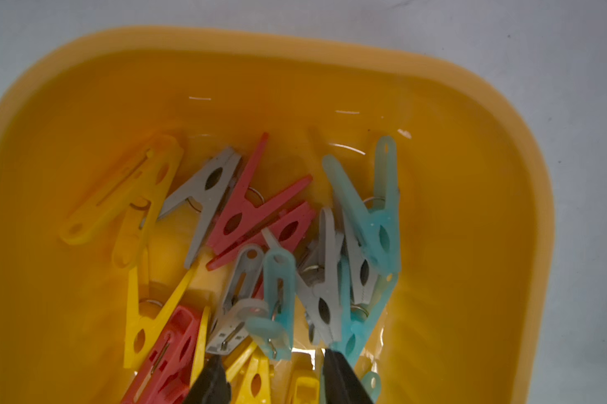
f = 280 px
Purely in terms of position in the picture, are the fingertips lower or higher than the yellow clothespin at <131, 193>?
The fingertips are lower in the picture.

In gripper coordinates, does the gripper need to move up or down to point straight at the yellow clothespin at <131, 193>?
It's up in the gripper's frame.

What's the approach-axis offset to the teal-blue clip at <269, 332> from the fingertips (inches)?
Looks like 0.8 in.

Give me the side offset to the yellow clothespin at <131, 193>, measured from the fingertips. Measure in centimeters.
Close to 5.4 cm to the left.

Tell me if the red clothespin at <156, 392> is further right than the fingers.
Nope

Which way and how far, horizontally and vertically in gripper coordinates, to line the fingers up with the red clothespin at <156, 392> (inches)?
You'd move 1.9 in to the left and 1.5 in down.

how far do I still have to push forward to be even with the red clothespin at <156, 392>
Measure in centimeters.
The red clothespin at <156, 392> is 1.3 cm ahead.

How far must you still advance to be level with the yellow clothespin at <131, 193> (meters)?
About 0.041 m along the axis.

